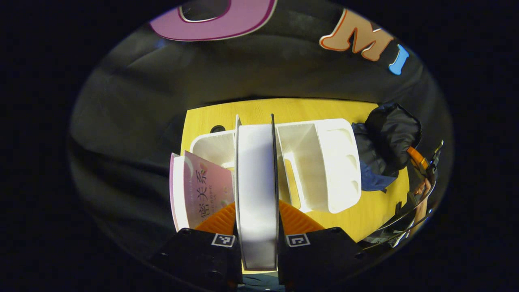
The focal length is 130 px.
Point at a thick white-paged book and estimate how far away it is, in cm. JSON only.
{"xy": [256, 191], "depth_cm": 10.5}
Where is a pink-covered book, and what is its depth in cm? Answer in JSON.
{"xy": [200, 191], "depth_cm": 16.4}
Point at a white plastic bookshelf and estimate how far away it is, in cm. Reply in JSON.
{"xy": [324, 162], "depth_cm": 23.2}
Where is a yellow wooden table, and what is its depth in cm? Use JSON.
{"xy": [259, 109], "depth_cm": 47.1}
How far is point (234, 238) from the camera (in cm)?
6.4
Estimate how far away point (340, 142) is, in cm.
25.2
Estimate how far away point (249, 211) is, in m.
0.098
